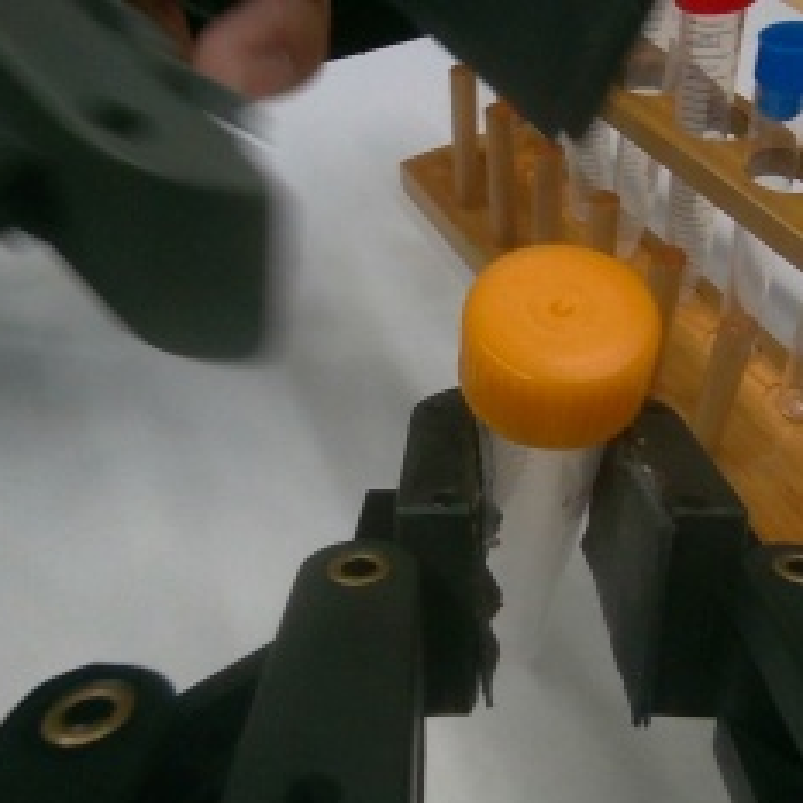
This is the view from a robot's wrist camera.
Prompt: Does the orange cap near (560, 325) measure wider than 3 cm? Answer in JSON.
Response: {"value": false}

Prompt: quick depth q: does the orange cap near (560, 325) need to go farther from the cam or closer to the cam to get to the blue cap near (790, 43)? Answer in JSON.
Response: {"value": "farther"}

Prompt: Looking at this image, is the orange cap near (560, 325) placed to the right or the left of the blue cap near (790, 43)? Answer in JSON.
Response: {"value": "left"}

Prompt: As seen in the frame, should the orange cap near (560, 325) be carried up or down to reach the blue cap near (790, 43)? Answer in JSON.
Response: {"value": "up"}

